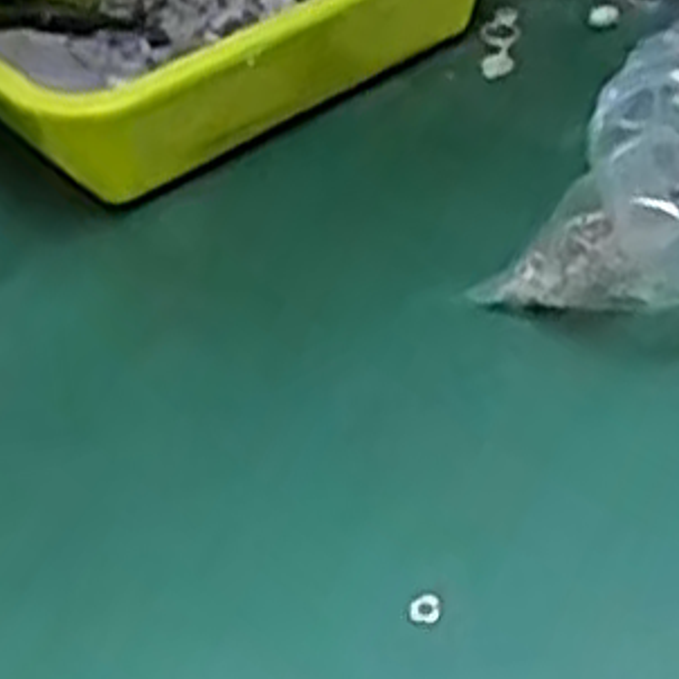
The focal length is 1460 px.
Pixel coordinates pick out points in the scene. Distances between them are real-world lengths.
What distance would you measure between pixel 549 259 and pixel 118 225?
0.596 ft

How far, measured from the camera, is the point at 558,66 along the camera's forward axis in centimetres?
71.5

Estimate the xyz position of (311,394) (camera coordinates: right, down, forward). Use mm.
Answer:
(-10, 21, 563)

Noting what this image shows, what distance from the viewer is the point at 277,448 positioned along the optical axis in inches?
21.63

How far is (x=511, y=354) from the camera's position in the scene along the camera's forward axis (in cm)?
56.8

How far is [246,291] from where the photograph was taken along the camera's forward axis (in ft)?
1.953

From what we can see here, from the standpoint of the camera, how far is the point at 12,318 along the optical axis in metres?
0.581

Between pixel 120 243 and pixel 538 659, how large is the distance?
0.853 ft

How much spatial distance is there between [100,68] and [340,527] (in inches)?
11.45

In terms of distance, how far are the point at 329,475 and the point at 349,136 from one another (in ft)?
0.649

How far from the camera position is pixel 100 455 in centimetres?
53.8

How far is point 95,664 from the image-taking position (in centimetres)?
47.6

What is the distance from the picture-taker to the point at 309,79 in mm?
671

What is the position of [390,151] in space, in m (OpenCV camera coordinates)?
(0.023, -0.085, 0.667)

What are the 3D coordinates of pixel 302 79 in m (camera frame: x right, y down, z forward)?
(-0.016, -0.117, 0.670)

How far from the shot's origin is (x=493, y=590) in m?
0.488

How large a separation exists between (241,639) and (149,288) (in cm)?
17.0
